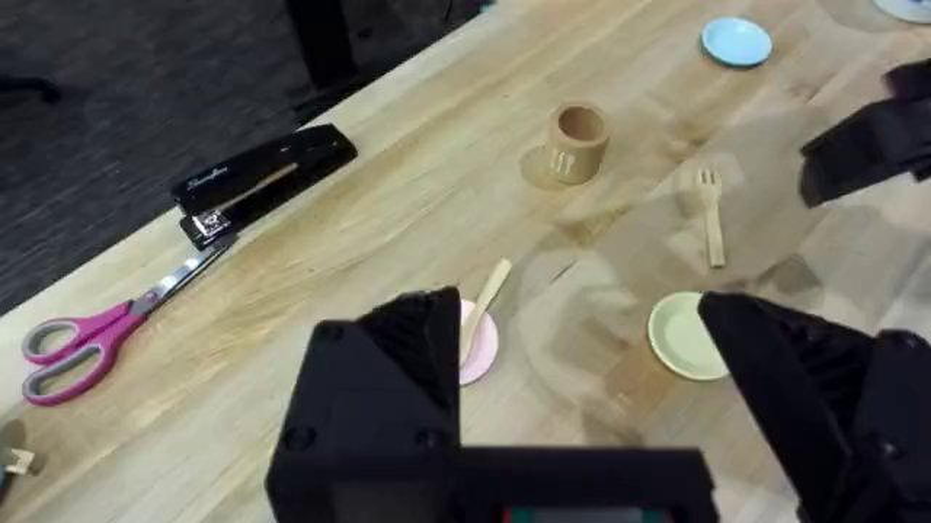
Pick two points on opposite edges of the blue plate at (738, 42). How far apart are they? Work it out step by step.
True size ≈ 8.6 cm
Edges: (700, 42), (773, 42)
Apparent size = 773 − 700 = 73 px
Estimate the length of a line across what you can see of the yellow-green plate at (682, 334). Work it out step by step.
True size ≈ 7.5 cm
Edges: (668, 295), (696, 379)
Apparent size = √((696 − 668)² + (379 − 295)²) = 89 px
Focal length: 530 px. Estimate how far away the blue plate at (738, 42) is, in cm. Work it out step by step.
Depth = focal length × true size / apparent size = 530 × 8.6 / 73 = 62.4 cm
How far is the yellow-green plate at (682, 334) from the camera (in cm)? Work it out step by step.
Depth = focal length × true size / apparent size = 530 × 7.5 / 89 = 44.7 cm
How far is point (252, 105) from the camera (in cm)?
176.8
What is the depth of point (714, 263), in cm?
49.2
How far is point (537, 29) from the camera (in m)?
0.653
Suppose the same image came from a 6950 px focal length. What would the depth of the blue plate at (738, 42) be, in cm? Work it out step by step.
Depth = focal length × true size / apparent size = 6950 × 8.6 / 73 = 818.8 cm
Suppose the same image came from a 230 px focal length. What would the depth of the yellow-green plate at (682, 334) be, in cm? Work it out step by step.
Depth = focal length × true size / apparent size = 230 × 7.5 / 89 = 19.4 cm
